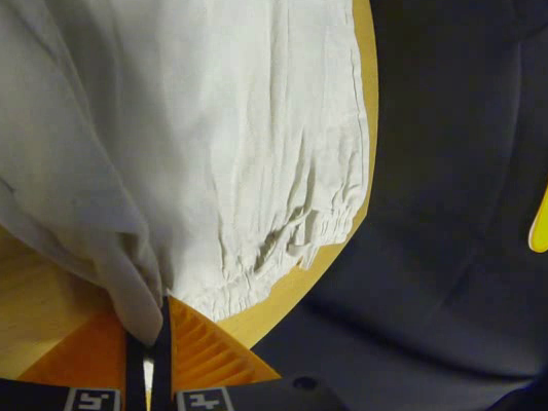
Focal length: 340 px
Depth of the point at (259, 78) from the viewer? Give it in cm.
About 15.8 centimetres

Depth of the trousers at pixel (119, 46) from the viewer? Give it in cm.
About 8.7 centimetres

Depth of the point at (90, 265) from the viewer? Give it in cm.
About 10.2 centimetres

Depth of the point at (72, 210) from the viewer? Give it in cm.
About 8.6 centimetres

Depth of the point at (250, 138) from the viewer? Give it in cm.
About 16.2 centimetres

Depth of the point at (317, 27) from the viewer? Give it in cm.
About 20.3 centimetres

Tell me how far into the scene the point at (34, 200) sits, measured from the camera. Give it in cm.
About 7.8 centimetres

distance from the trousers at pixel (119, 46) to the point at (120, 273)? Give it in cm.
About 9.2 centimetres

